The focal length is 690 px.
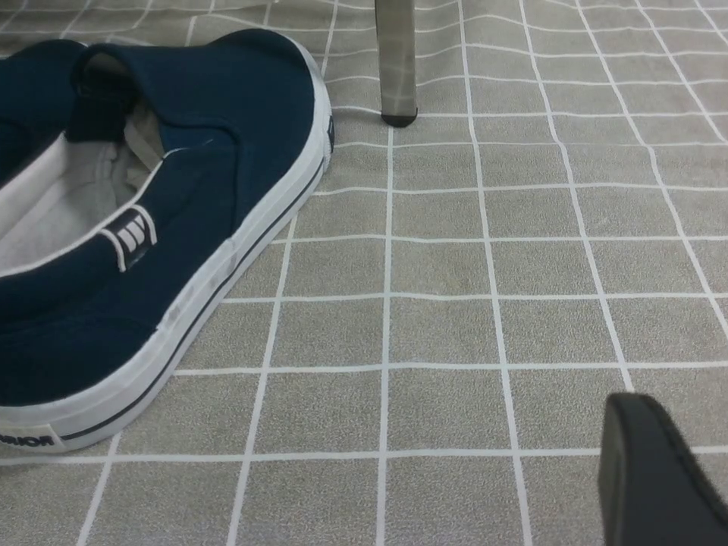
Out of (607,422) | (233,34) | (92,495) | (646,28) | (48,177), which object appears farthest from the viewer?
(646,28)

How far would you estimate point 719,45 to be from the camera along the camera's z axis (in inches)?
18.71

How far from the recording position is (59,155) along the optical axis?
0.332 meters

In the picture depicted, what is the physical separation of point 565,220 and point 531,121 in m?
0.100

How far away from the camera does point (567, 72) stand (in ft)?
1.512

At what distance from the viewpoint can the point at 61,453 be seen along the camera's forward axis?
27.1 centimetres

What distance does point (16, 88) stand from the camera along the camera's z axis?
369 millimetres

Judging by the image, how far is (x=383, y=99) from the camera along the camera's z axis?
0.428 meters

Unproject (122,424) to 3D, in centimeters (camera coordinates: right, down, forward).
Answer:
(-9.2, 5.8, 27.4)

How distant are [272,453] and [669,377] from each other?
0.157 meters

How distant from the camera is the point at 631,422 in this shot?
101 mm

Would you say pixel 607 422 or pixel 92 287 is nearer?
pixel 607 422

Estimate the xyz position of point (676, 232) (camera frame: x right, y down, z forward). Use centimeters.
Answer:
(15.5, -2.0, 33.1)

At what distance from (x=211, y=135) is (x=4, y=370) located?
136 millimetres

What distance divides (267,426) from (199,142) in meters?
0.137

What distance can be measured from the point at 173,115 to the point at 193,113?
0.011 meters

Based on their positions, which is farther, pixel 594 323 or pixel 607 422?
pixel 594 323

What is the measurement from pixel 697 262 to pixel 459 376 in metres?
0.133

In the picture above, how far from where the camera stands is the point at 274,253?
13.66 inches

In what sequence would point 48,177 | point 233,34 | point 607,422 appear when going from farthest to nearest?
point 233,34, point 48,177, point 607,422

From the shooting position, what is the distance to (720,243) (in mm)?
322

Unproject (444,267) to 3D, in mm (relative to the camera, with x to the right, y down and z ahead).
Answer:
(39, -3, 328)
